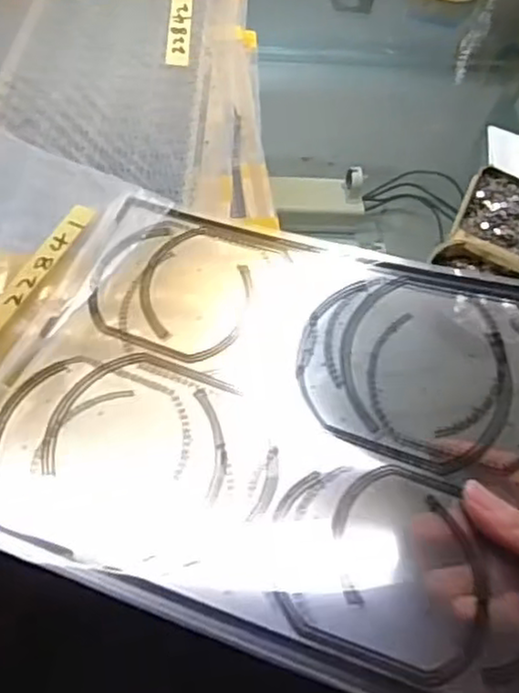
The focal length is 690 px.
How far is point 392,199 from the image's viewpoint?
77.5 centimetres

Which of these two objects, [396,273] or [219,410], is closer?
[219,410]

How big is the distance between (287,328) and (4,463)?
172 millimetres

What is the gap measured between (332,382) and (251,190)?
177 millimetres

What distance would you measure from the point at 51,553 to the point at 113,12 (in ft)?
1.603

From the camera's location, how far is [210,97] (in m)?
0.557

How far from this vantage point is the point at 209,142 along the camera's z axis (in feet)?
1.732

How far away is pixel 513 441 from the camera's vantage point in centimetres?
39.2

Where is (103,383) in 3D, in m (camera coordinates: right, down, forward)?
(-0.087, 0.017, 0.389)

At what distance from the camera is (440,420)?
0.400 meters

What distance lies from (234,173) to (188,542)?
282 mm

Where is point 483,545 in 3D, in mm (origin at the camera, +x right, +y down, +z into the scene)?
(107, 90, 369)

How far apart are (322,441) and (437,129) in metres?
0.715

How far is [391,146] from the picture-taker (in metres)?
0.956

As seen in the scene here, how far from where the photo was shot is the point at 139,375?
0.395 m

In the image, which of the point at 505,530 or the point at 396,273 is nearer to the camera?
the point at 505,530

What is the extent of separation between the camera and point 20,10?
0.587 m

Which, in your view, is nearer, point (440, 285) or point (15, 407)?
point (15, 407)

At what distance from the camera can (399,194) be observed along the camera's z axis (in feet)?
2.541

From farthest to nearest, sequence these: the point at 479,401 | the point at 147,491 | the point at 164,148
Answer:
the point at 164,148 > the point at 479,401 > the point at 147,491

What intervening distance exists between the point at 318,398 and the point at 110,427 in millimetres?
116

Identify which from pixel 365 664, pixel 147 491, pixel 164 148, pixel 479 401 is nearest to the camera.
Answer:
pixel 365 664

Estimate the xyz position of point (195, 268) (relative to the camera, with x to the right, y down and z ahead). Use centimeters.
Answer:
(-4.2, -5.2, 44.1)
